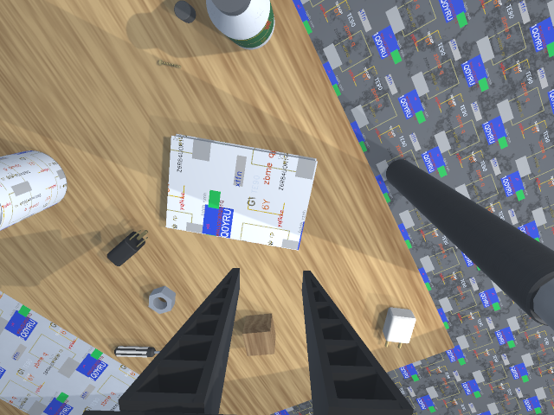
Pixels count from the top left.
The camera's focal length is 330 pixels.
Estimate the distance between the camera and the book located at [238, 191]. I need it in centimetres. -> approx. 40.4 centimeters
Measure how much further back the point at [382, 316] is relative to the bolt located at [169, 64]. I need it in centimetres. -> approx. 10.4 centimeters
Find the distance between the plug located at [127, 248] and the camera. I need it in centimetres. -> approx. 42.1 centimeters
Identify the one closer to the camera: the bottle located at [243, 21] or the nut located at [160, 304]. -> the bottle
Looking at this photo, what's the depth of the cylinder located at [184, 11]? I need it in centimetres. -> approx. 33.9 centimeters
